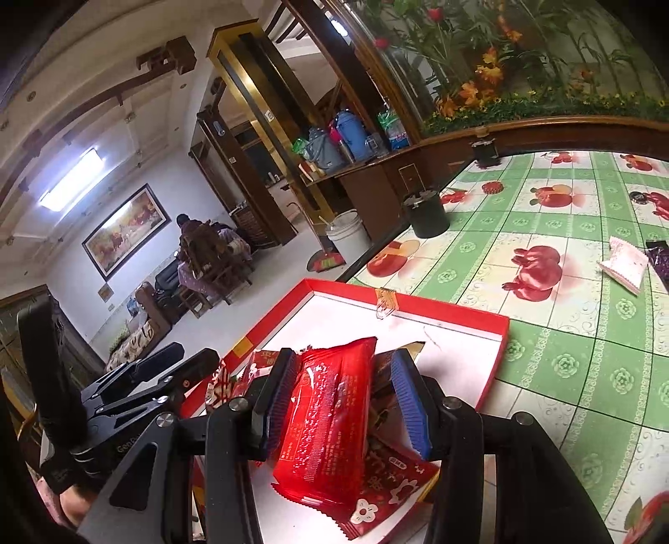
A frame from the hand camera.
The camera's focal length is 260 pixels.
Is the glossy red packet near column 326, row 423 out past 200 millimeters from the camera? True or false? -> False.
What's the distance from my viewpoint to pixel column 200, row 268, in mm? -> The camera is 2741 millimeters from pixel column 200, row 268.
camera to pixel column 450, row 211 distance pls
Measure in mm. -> Approximately 389 millimeters.
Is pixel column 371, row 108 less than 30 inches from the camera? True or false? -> False.
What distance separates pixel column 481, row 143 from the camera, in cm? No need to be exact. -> Depth: 45 centimeters.
